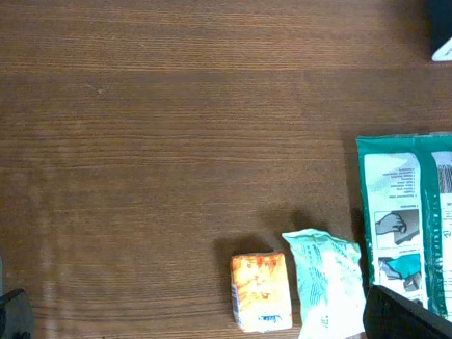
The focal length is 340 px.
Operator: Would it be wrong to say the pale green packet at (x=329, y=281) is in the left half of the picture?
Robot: yes
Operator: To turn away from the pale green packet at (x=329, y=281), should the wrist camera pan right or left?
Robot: left
